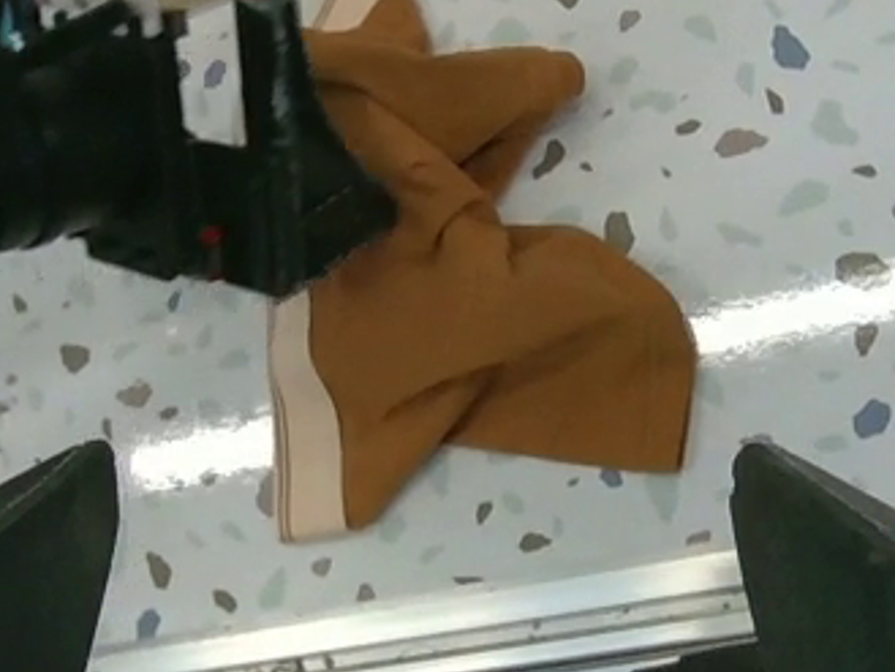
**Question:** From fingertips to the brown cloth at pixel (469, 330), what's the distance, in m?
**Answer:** Close to 0.275 metres.

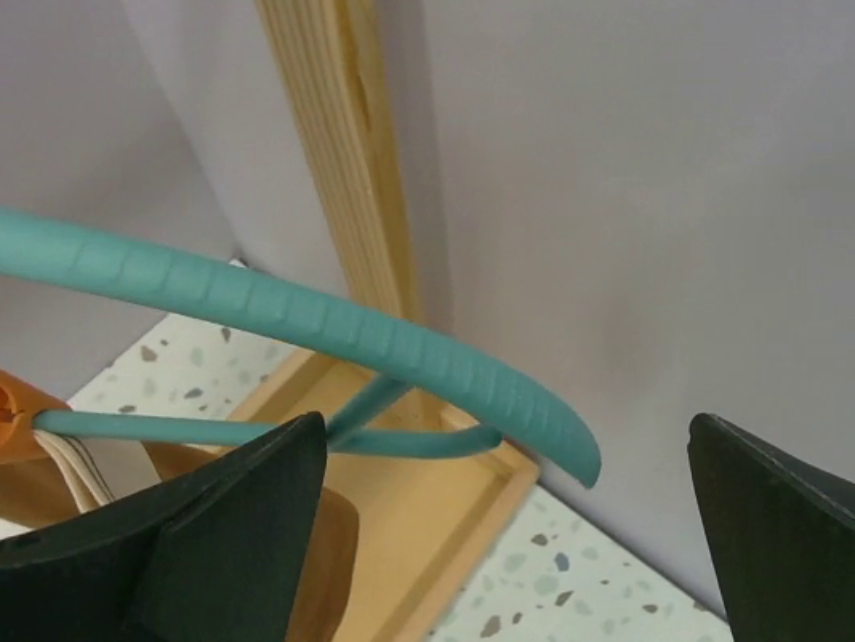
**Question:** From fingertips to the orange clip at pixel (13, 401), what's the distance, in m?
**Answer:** Close to 0.125 metres.

